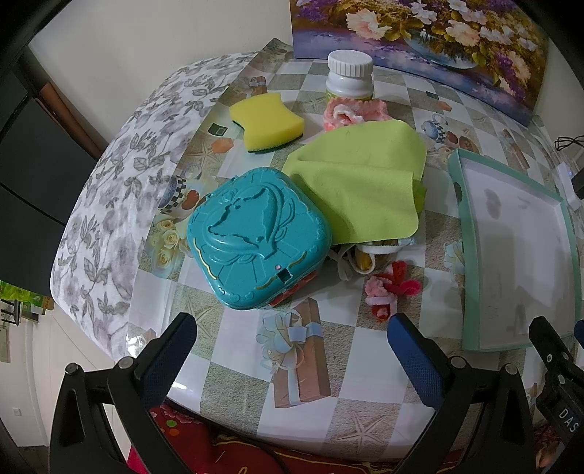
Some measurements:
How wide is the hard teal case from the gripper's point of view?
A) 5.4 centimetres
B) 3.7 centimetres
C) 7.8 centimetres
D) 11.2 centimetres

C)

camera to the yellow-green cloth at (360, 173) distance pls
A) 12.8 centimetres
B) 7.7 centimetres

A)

